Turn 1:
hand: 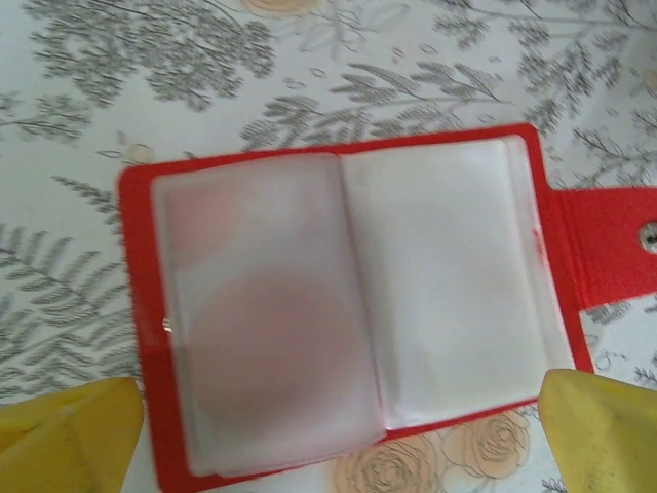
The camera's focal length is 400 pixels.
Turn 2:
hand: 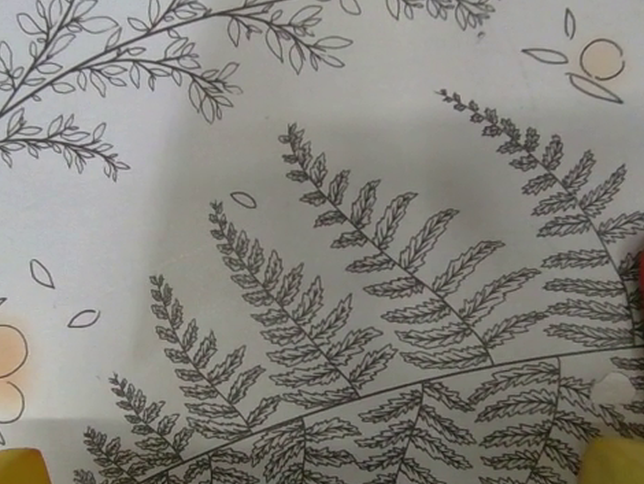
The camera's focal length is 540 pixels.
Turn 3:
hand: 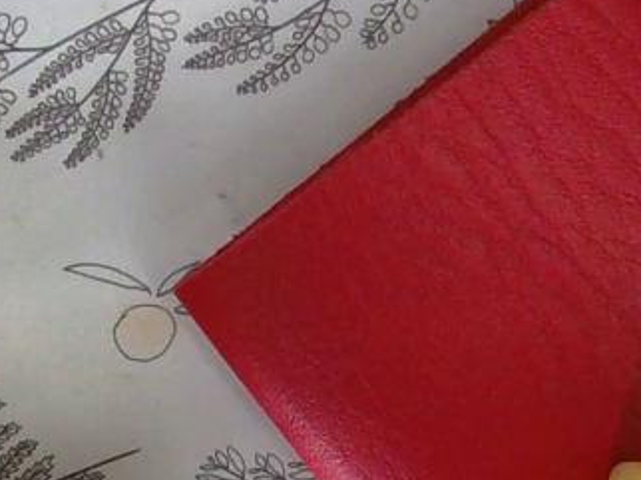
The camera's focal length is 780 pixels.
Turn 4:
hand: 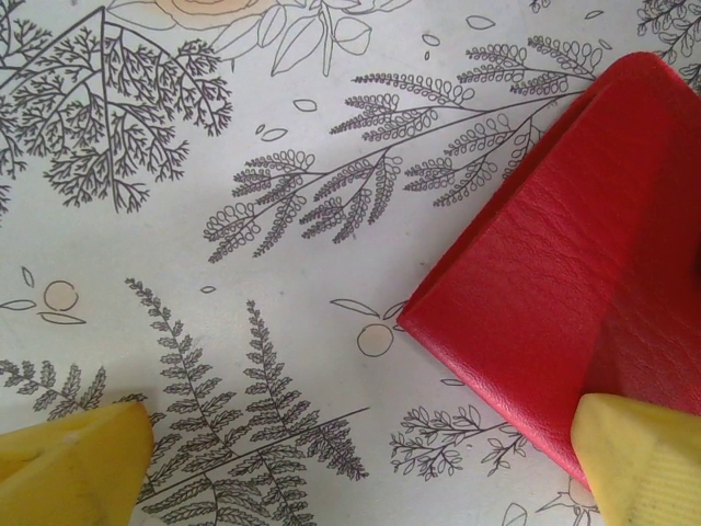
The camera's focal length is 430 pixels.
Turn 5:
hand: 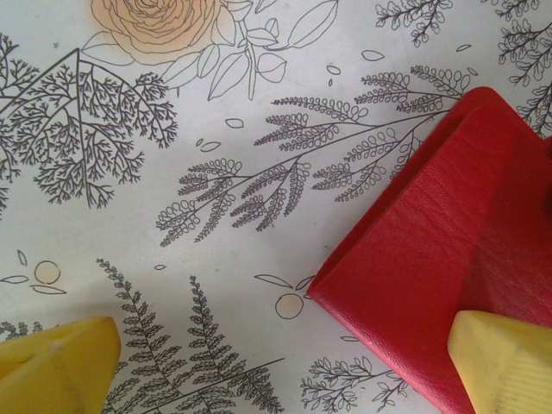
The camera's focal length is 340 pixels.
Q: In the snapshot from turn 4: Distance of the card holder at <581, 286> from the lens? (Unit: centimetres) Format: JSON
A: {"result_cm": 9}
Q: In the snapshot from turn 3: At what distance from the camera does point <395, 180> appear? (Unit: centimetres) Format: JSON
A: {"result_cm": 9}
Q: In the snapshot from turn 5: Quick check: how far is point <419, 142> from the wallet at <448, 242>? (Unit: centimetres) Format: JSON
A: {"result_cm": 3}
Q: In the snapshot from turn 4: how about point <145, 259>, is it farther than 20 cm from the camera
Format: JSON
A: {"result": false}
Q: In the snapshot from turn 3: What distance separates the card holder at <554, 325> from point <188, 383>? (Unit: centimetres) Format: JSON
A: {"result_cm": 5}
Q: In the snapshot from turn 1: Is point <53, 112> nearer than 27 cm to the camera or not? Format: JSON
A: {"result": true}
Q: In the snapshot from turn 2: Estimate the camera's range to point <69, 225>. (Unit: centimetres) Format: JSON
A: {"result_cm": 10}
